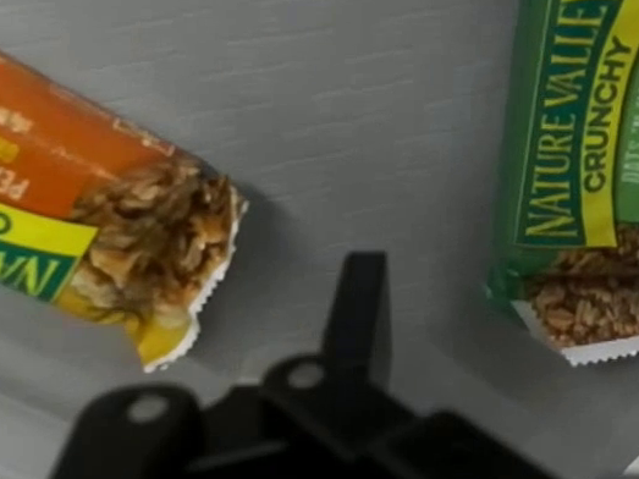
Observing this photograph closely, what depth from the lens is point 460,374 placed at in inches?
9.90

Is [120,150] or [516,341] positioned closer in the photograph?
[120,150]

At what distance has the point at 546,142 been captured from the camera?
189mm

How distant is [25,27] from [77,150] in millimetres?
32

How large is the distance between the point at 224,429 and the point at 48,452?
15.2 cm

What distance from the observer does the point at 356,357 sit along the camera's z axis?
4.74 inches

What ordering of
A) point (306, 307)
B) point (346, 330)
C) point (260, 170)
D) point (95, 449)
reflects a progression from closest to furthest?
point (95, 449) → point (346, 330) → point (260, 170) → point (306, 307)

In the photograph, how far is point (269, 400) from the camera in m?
0.113

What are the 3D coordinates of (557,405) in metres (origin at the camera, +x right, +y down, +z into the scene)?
(0.070, 0.049, 0.257)

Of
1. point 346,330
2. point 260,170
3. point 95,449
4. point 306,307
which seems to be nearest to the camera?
point 95,449

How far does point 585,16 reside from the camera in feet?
0.570

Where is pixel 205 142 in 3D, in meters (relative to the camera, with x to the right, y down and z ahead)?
(-0.026, -0.023, 0.215)

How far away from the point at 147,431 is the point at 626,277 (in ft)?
0.491

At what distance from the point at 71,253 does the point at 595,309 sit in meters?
0.125

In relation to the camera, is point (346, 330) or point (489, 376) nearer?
point (346, 330)

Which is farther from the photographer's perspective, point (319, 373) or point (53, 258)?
point (53, 258)

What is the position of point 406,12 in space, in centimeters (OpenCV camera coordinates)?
(2.0, -5.1, 19.8)

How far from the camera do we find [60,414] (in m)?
0.257

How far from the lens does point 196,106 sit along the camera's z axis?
0.691 ft

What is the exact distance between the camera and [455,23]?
0.199m

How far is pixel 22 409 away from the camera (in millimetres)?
255

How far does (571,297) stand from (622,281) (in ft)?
0.050

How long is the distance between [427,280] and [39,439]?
0.111 meters
